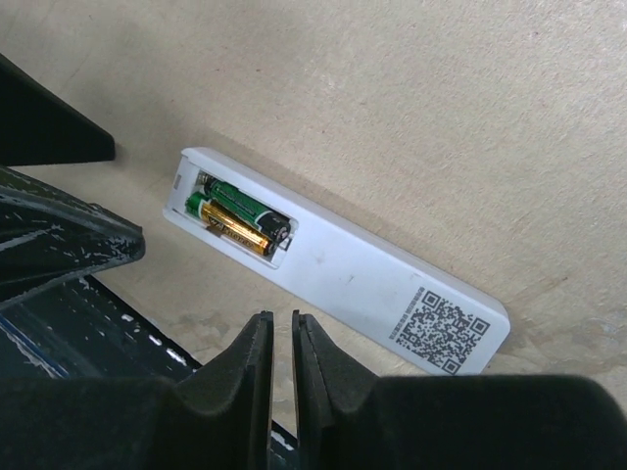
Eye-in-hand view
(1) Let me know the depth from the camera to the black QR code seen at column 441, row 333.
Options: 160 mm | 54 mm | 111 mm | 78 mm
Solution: 160 mm
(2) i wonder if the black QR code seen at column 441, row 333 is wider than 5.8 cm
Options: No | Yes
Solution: No
